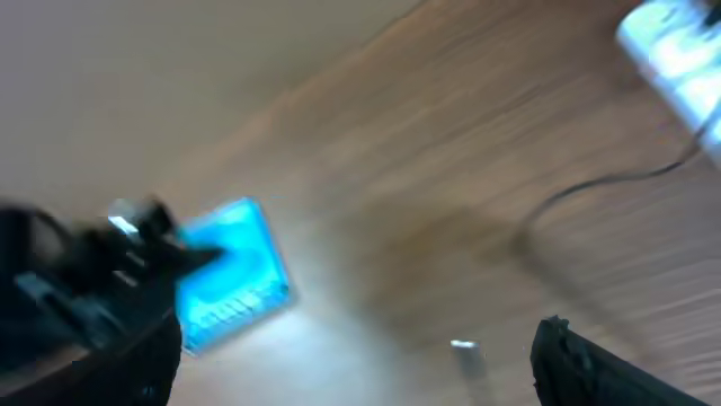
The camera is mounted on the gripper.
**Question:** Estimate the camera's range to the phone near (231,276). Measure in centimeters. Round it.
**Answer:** 23 centimeters.

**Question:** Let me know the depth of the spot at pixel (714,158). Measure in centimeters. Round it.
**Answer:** 38 centimeters.

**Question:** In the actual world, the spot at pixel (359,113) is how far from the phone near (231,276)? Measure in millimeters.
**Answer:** 396 millimeters.

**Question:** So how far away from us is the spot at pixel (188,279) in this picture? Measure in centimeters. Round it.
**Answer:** 24 centimeters.

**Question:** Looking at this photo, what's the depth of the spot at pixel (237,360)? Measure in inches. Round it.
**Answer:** 21 inches.

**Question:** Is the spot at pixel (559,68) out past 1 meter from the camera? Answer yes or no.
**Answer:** No.

